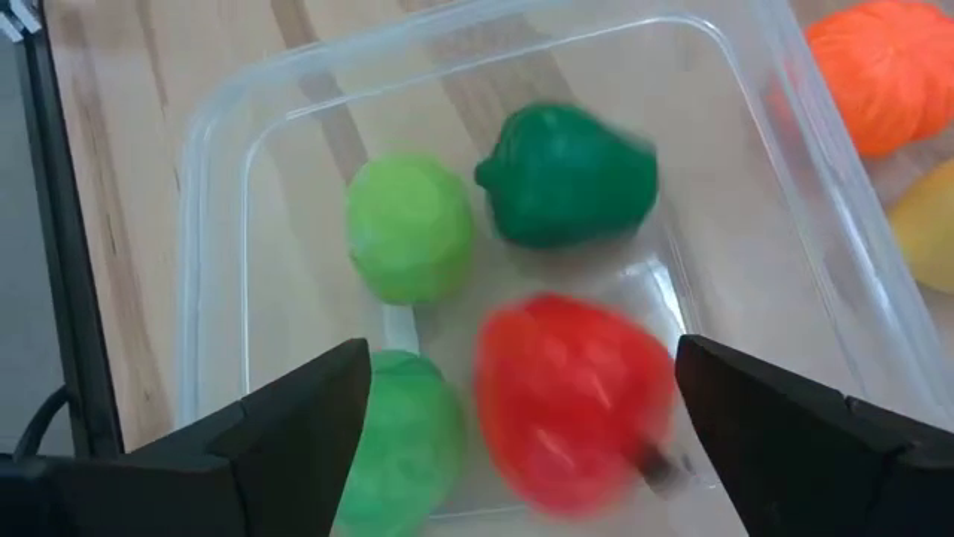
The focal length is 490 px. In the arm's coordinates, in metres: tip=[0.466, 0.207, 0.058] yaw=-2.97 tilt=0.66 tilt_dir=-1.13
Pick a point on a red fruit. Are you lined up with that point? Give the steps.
Red fruit: at (567, 396)
Where the gripper would land, going straight down: (534, 362)
Offset right in the image ~ 0.009 m
Offset up in the image ~ -0.009 m
Image right, in the arm's axes = (cos(yaw), sin(yaw)) = (cos(-2.97), sin(-2.97)) = (-0.985, -0.171)
Image up, in the arm's axes = (-sin(yaw), cos(yaw)) = (0.171, -0.985)
Move = offset right * image right + offset up * image up = 0.009 * (-0.985, -0.171) + (-0.009) * (0.171, -0.985) = (-0.010, 0.007) m
Goal = tip + move = (0.466, 0.207) + (-0.010, 0.007) = (0.456, 0.214) m
Distance to move = sqrt((-0.010)**2 + 0.007**2) = 0.012 m
Lined up (within 0.02 m)? 0.012 < 0.02, so yes
